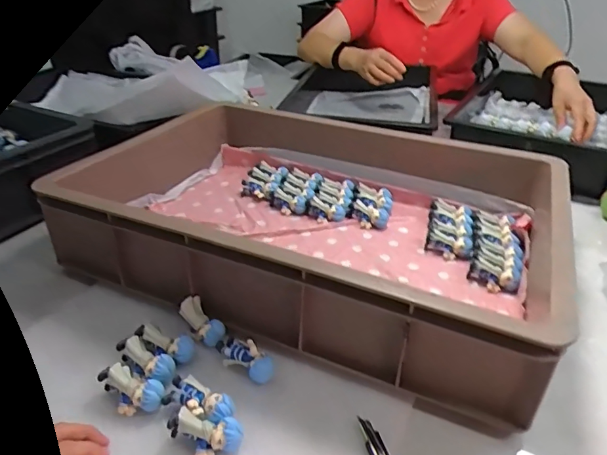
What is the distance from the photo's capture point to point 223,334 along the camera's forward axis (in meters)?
0.507

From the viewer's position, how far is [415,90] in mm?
1196

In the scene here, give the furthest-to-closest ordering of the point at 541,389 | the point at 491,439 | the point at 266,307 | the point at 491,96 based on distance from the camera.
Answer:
the point at 491,96
the point at 266,307
the point at 491,439
the point at 541,389

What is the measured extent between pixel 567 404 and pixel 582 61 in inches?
43.28

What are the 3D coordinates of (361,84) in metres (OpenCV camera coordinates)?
(0.155, -0.380, 1.224)

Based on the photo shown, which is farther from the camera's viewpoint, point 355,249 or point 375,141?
point 375,141

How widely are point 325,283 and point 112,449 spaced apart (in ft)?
0.774

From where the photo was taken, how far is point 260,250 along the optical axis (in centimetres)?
44.3

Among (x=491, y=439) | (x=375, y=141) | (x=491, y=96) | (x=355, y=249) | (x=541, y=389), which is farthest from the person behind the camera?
(x=491, y=96)

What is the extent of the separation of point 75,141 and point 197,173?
7.87 inches

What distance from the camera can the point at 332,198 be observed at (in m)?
0.740

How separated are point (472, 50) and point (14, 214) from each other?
1.149m

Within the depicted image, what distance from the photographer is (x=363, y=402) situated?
43.9 centimetres

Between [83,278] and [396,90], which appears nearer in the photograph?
[83,278]

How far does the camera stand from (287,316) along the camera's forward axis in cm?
49.3

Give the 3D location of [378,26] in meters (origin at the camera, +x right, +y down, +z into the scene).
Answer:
(0.201, -0.535, 1.228)

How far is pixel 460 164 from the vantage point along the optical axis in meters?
0.745

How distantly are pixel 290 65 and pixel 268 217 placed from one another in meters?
1.309

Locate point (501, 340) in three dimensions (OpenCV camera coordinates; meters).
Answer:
(0.159, 0.091, 0.371)

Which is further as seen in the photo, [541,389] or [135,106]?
[135,106]

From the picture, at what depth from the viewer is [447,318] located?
0.382 meters

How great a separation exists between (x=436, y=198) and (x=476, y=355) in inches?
15.06

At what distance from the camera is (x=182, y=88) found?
0.796 metres
